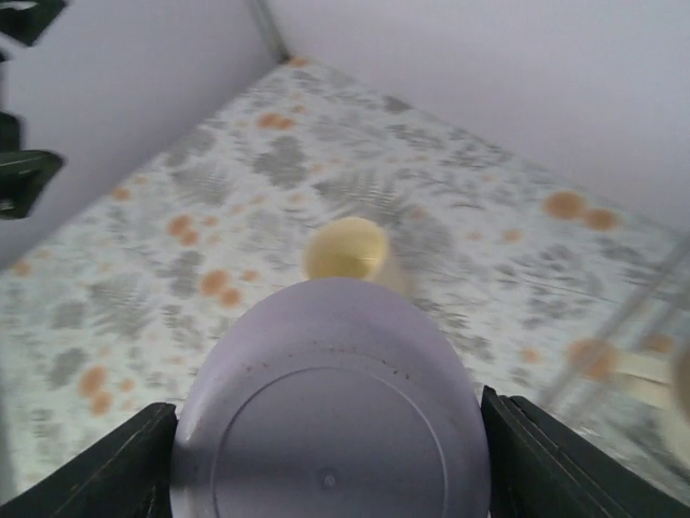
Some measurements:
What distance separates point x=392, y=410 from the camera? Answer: Depth: 8.0 cm.
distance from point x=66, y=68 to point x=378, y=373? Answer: Best guess: 85.4 cm.
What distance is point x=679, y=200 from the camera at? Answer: It's about 43.4 cm away.
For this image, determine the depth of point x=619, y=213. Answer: Maybe 49.2 cm.
